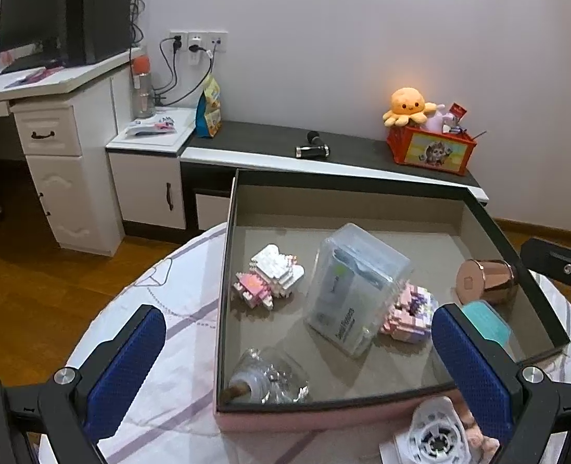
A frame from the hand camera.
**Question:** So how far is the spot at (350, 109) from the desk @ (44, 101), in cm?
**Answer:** approx. 118.3 cm

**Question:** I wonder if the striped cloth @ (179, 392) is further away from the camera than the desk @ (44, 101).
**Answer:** no

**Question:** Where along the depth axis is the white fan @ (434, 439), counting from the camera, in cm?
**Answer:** approx. 15.4 cm

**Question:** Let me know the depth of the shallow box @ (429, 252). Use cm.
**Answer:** approx. 33.7 cm

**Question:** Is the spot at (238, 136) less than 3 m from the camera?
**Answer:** yes

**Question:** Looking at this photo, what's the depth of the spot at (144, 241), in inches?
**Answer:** approx. 51.2 in

